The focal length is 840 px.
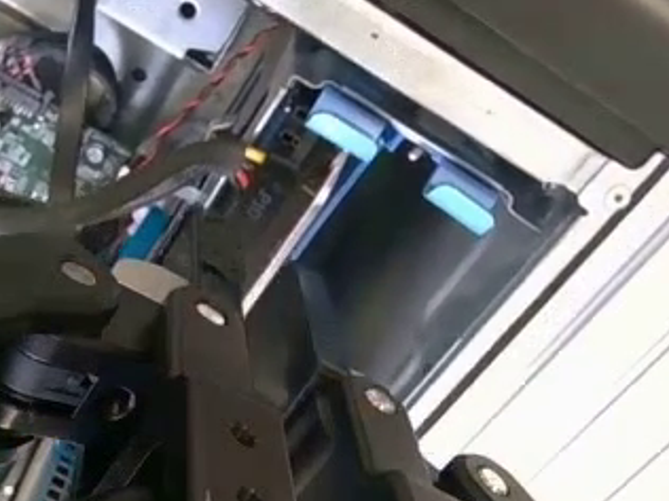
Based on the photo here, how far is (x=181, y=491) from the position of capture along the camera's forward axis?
3.11 inches

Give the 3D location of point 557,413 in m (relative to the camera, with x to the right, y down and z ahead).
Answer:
(0.107, 0.079, 0.417)

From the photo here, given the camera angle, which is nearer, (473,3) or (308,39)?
(473,3)

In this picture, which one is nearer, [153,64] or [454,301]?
[454,301]

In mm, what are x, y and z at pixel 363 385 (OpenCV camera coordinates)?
(4, 21, 128)

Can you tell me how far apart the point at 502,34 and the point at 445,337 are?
86 mm

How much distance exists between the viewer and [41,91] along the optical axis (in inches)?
12.31

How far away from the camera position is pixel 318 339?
0.440 feet

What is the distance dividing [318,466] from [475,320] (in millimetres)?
103

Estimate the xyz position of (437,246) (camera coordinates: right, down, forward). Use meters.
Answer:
(0.030, -0.001, 0.257)

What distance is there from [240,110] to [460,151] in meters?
0.07

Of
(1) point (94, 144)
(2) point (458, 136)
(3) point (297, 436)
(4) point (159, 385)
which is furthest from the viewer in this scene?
(1) point (94, 144)

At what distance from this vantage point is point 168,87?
333 mm

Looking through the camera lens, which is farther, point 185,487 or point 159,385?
point 159,385

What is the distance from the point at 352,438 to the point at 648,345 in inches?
12.64

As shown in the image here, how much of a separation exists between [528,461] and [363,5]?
0.32 meters

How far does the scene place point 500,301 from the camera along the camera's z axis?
0.20m

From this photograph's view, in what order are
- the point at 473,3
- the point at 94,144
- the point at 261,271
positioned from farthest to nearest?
the point at 94,144
the point at 261,271
the point at 473,3

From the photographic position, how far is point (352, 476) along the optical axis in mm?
110

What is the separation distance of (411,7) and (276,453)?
10.3 centimetres

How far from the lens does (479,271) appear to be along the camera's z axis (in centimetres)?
22.8

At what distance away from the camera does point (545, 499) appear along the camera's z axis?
1.439ft

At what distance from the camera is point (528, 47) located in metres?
0.17
